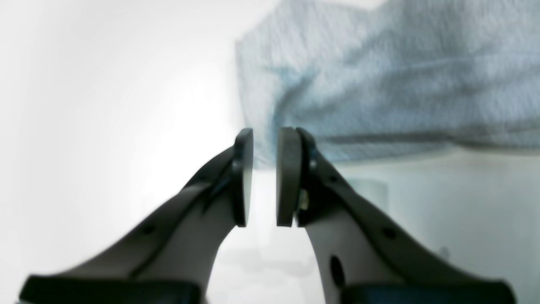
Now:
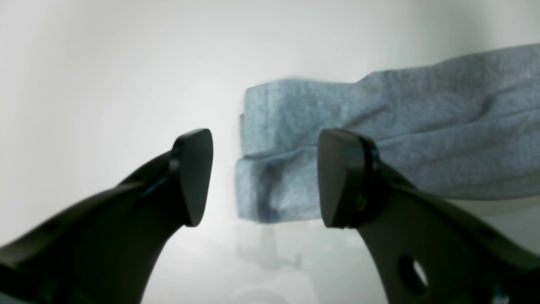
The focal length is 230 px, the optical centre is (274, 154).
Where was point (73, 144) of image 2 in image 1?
[38, 164]
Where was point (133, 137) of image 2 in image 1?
[108, 154]
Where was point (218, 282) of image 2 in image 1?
out of view
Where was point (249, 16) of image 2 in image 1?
[236, 11]
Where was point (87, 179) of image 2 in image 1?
[55, 205]
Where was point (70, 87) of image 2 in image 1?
[32, 99]
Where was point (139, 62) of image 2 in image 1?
[111, 67]
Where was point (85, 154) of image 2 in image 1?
[52, 176]
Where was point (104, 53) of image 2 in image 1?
[70, 58]
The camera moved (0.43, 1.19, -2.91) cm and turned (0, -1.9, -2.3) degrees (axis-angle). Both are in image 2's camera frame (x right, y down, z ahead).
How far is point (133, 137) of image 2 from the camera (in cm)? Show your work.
Match in image 1: (108, 154)
Lens distortion: small
Without the rotation = (108, 154) rotated by (0, 1.9, 2.3) degrees = (119, 148)
Parallax in x = 119 − 133 = -14 px
Pixels from centre = 119 − 274 = -155 px
Depth = (focal length × move right − pixels from centre × move ahead) / parallax = (230 × 0.43 − (-155) × (-2.91)) / (-14) = (98.9 − 451.05) / (-14) = -352.15 / (-14) = 25.2 cm
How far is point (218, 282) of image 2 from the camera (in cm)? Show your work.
Match in image 1: out of view, so can't triangulate
Depth ≈ 23.8 cm
